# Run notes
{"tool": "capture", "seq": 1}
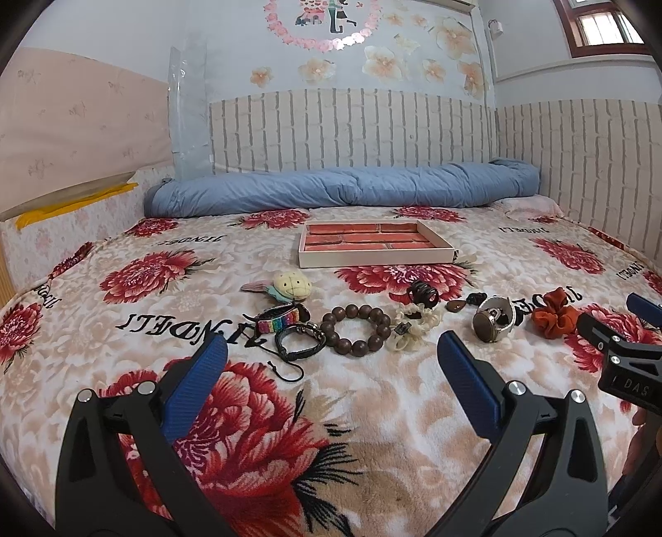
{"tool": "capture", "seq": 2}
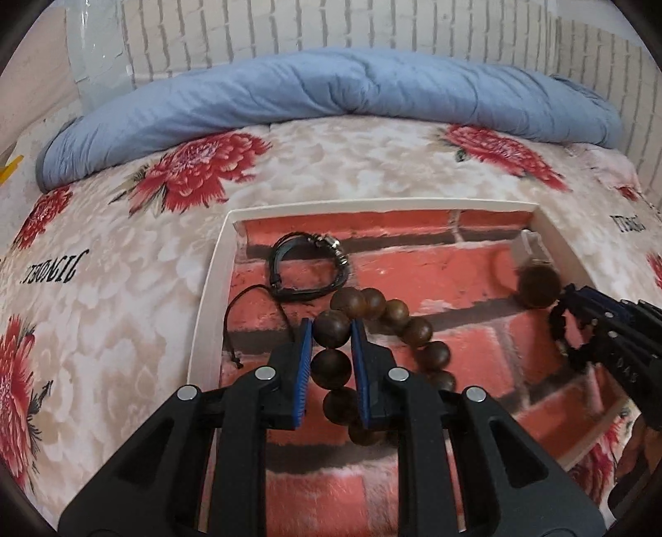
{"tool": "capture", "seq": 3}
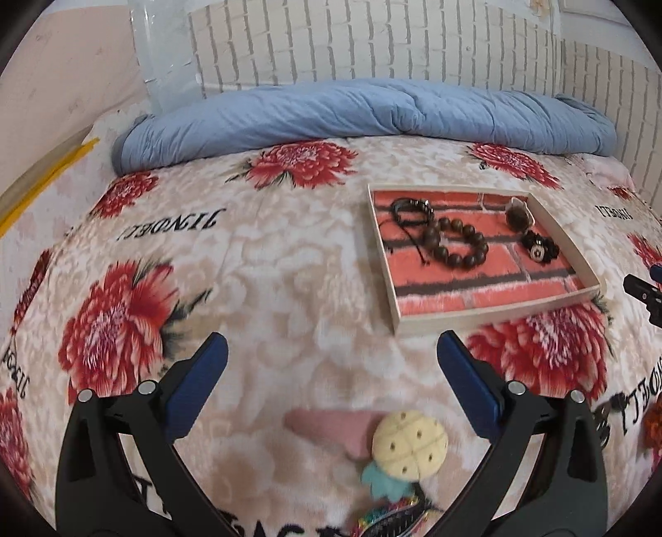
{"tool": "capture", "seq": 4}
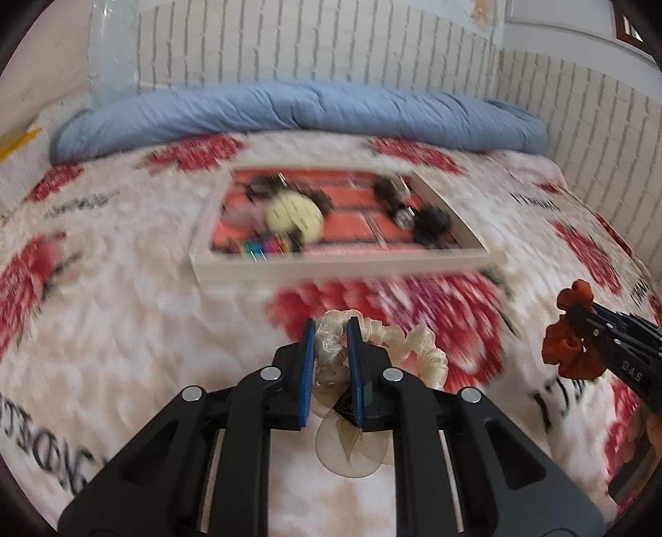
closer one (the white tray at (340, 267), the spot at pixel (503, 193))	The white tray at (340, 267).
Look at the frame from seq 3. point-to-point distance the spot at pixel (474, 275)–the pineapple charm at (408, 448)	22 centimetres.
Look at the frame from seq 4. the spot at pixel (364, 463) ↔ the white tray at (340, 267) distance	18 centimetres.
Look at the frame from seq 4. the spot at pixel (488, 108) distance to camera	73 centimetres.
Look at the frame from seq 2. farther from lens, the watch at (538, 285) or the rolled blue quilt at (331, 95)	The rolled blue quilt.
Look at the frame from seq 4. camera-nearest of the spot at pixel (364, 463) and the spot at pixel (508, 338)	The spot at pixel (364, 463).
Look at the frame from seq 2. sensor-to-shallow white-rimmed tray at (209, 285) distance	16 centimetres.
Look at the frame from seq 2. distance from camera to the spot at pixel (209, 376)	13 centimetres.
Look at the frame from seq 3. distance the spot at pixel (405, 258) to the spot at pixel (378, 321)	10 centimetres.
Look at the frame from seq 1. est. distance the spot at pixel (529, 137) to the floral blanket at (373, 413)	162 centimetres.
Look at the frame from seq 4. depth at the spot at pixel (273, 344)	19 centimetres.
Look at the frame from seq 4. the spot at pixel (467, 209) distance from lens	41 centimetres.
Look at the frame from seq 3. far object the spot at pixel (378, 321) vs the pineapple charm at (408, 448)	The spot at pixel (378, 321).
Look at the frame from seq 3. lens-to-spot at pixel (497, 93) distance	63 centimetres.
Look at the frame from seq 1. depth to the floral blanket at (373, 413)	20 centimetres.
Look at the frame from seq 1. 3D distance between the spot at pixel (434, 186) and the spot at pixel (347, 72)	85 centimetres.
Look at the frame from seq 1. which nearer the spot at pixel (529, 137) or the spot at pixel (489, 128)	The spot at pixel (529, 137).
